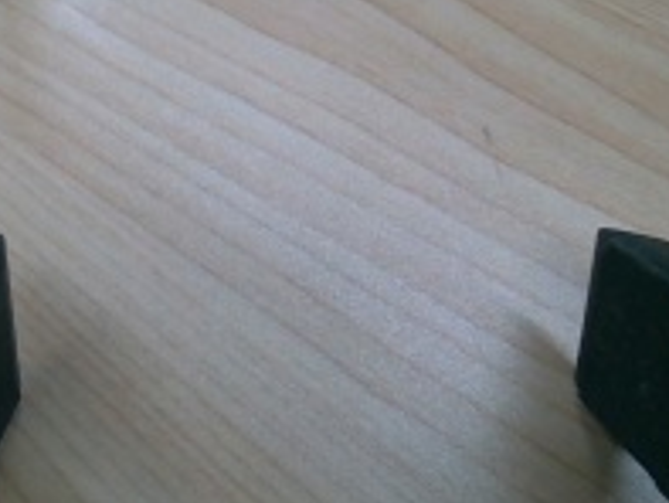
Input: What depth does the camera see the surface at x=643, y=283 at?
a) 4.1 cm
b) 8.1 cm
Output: b) 8.1 cm
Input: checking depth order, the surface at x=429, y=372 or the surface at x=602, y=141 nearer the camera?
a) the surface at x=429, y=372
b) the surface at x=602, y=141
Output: a) the surface at x=429, y=372
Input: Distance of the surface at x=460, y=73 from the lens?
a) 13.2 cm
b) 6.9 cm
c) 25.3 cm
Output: a) 13.2 cm
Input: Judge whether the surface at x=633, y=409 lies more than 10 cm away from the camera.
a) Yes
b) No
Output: b) No
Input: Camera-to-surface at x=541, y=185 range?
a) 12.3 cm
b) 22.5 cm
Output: a) 12.3 cm
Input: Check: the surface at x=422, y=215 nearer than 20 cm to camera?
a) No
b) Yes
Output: b) Yes
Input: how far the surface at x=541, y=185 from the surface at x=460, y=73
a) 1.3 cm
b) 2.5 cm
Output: b) 2.5 cm
